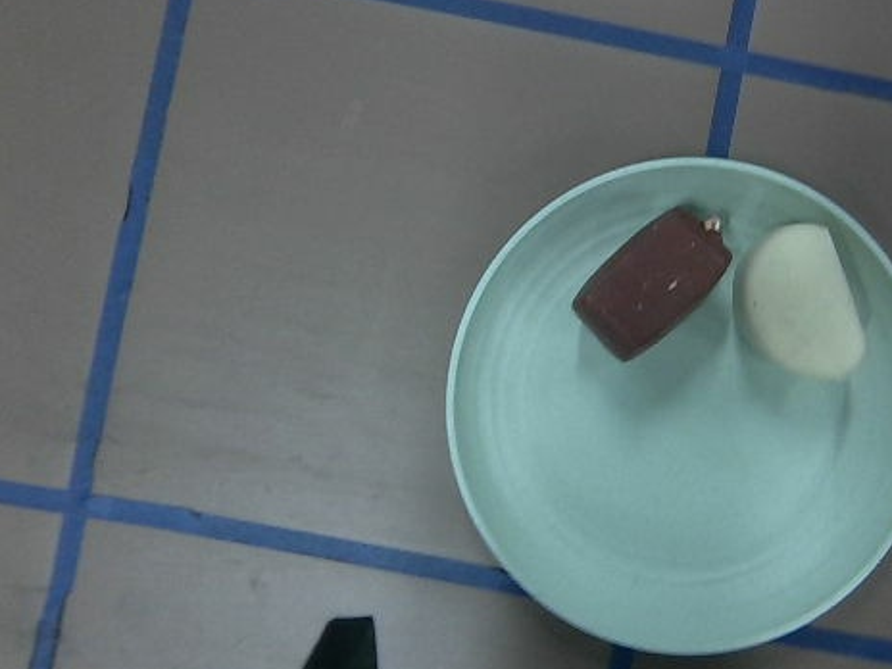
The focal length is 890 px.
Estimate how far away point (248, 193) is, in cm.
38.5
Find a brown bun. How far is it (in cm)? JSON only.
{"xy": [654, 281], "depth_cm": 34.5}
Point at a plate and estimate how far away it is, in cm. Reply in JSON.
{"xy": [704, 525], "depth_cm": 38.5}
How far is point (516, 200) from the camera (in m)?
0.388
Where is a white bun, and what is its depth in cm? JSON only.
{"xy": [806, 300], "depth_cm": 35.0}
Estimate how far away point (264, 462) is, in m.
0.383
